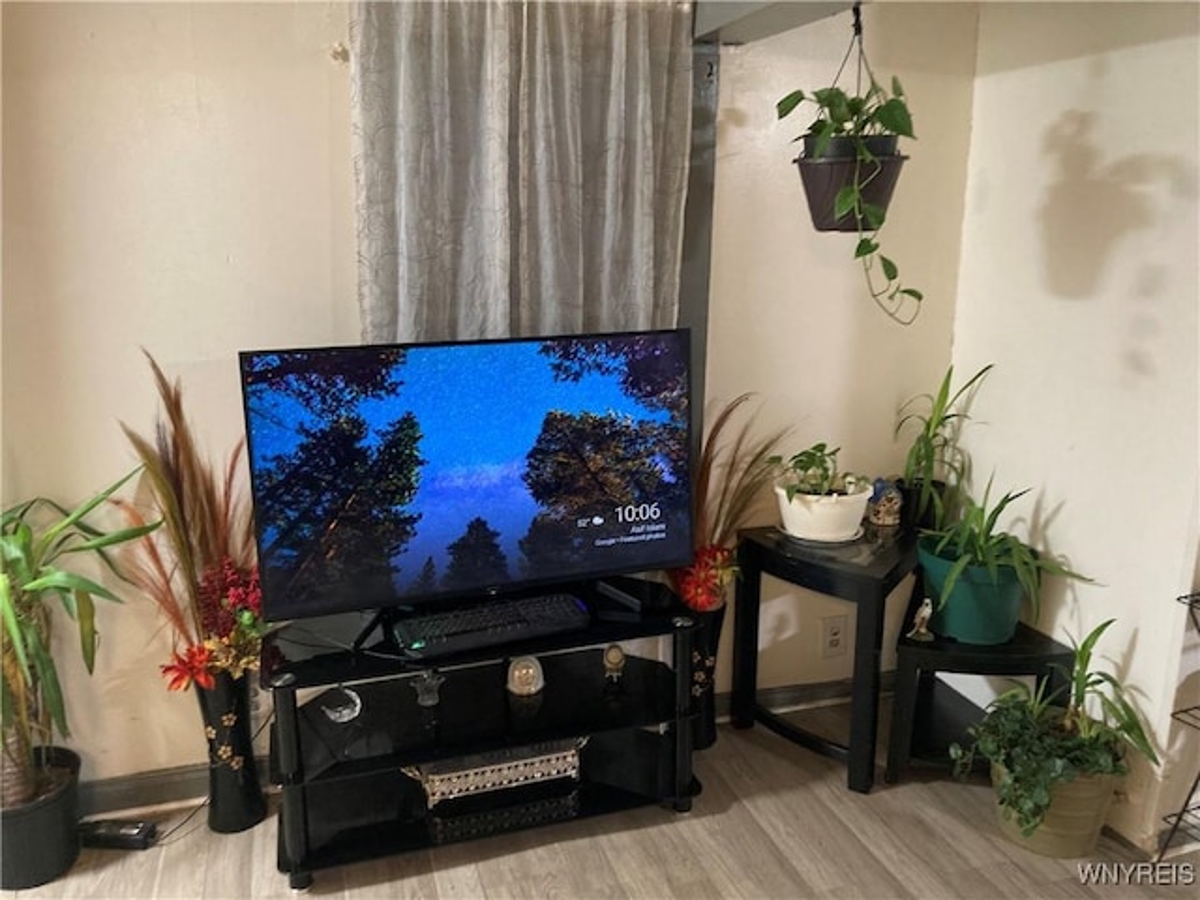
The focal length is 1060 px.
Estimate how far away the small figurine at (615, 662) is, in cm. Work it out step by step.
Endpoints: (615, 644), (612, 684)
Actual size ≈ 9.9 cm
Apparent size = √((615 - 612)² + (684 - 644)²) = 40 px
Depth = focal length × actual size / apparent size = 1060 × 9.9 / 40 = 262.4 cm
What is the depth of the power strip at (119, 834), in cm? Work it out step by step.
Endpoints: (79, 832), (158, 835)
Actual size ≈ 18.4 cm
Apparent size = √((158 - 79)² + (835 - 832)²) = 79 px
Depth = focal length × actual size / apparent size = 1060 × 18.4 / 79 = 246.9 cm
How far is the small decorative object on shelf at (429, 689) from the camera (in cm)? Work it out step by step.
Endpoints: (427, 670), (427, 708)
Actual size ≈ 9.0 cm
Apparent size = 708 - 670 = 38 px
Depth = focal length × actual size / apparent size = 1060 × 9.0 / 38 = 251.1 cm
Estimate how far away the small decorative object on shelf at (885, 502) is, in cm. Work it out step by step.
Endpoints: (885, 478), (885, 526)
Actual size ≈ 13.5 cm
Apparent size = 526 - 478 = 48 px
Depth = focal length × actual size / apparent size = 1060 × 13.5 / 48 = 298.1 cm
